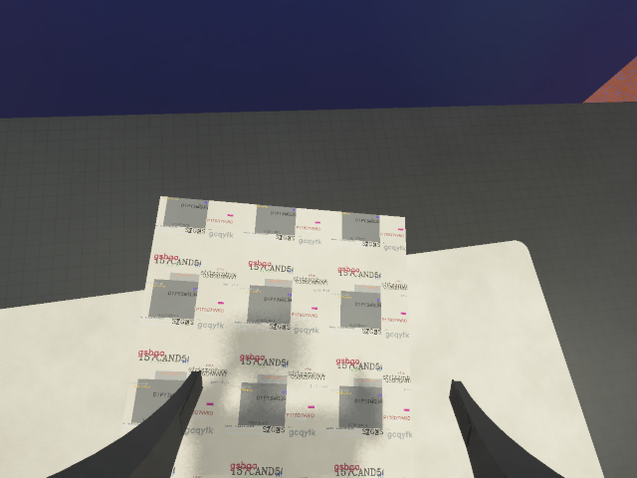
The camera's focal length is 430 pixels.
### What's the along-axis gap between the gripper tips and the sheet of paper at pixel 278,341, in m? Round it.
0.16 meters

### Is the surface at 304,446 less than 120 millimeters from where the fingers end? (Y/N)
N

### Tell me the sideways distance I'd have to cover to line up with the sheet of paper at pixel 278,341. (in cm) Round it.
left by 4 centimeters

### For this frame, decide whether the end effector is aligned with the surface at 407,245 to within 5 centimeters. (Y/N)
N

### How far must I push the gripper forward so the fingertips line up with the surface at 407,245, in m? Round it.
0.23 meters

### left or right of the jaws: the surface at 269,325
left

